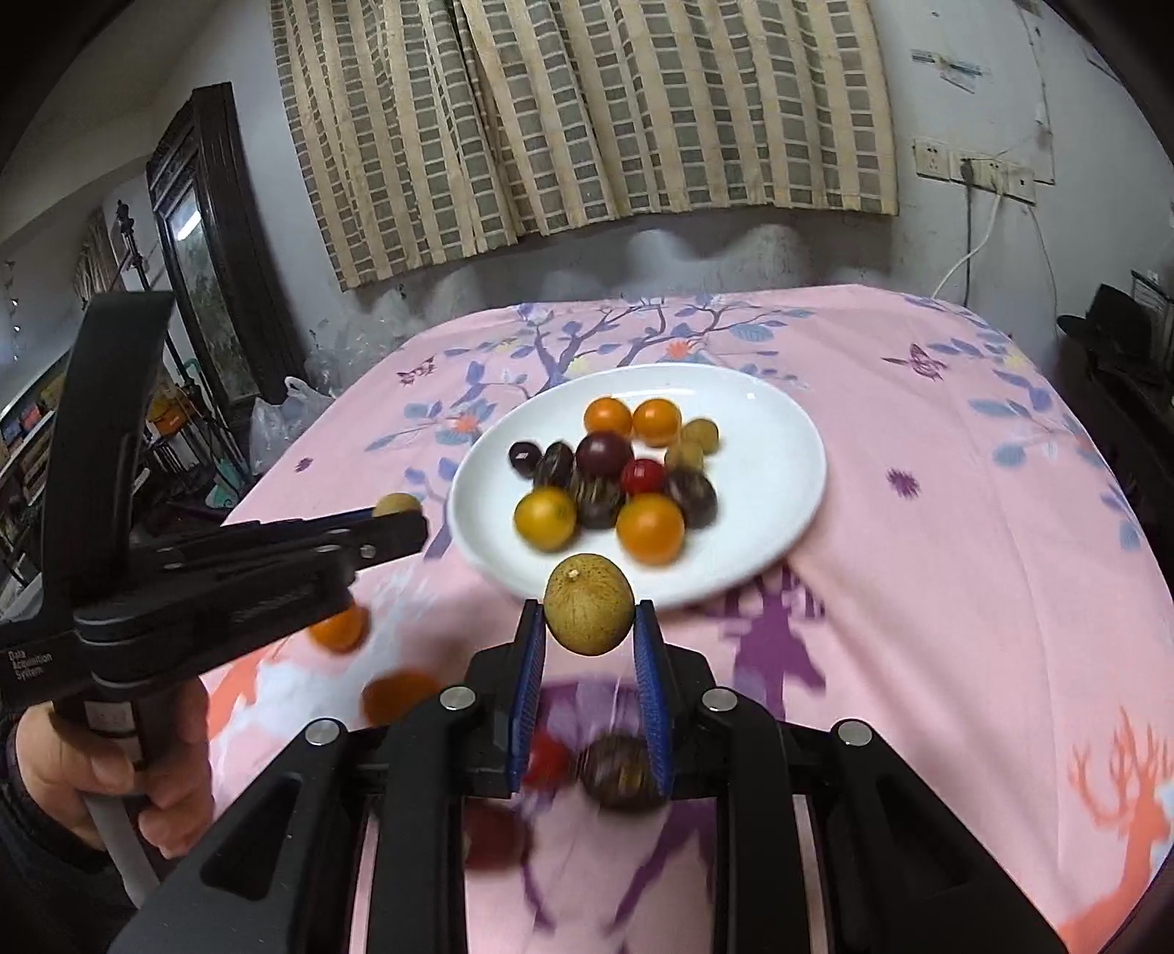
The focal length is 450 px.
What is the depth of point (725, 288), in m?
0.920
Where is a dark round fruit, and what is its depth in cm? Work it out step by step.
Pixel: (601, 455)
Endpoints: (588, 476), (617, 434)
Apparent span = √((617 - 588)² + (476 - 434)²) = 51 px
True span ≈ 3.5 cm
Depth = focal length × true span / apparent span = 450 × 3.5 / 51 = 30.9 cm
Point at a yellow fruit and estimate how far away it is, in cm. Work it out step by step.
Pixel: (588, 604)
Endpoints: (588, 553), (588, 655)
Apparent span = 655 - 553 = 102 px
True span ≈ 2.9 cm
Depth = focal length × true span / apparent span = 450 × 2.9 / 102 = 12.8 cm
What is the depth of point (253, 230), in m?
1.010
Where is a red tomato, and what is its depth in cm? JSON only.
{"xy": [642, 475], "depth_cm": 28.0}
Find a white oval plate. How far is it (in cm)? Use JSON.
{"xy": [768, 468], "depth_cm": 29.2}
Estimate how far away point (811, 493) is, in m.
0.235
